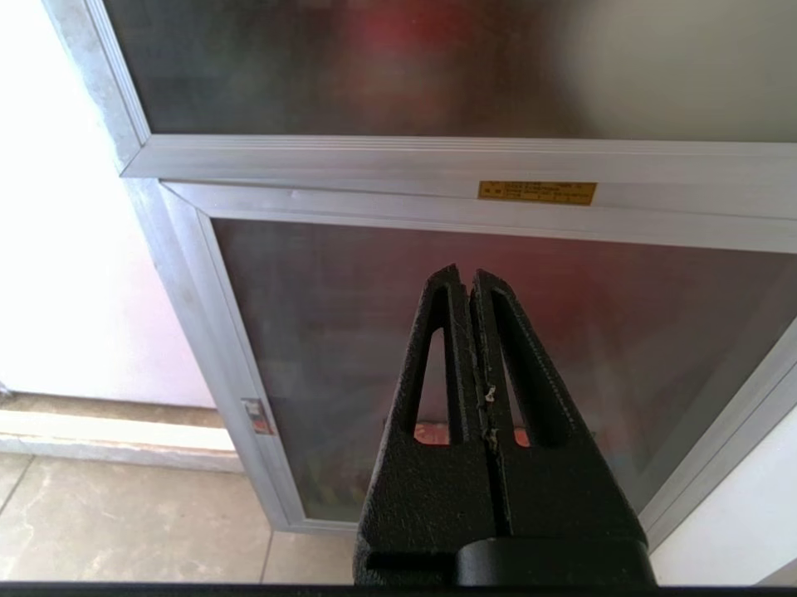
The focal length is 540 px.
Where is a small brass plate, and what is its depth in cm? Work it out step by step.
Pixel: (537, 192)
Endpoints: (478, 192), (594, 194)
Span in pixels = sqrt((594 - 478)^2 + (194 - 192)^2) = 116 px
Real span: about 8.8 cm
Depth = focal length * real span / span in pixels = 540 * 8.8 / 116 = 41.0 cm
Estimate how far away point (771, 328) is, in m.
0.523
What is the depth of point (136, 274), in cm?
86.9
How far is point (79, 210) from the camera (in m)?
0.777
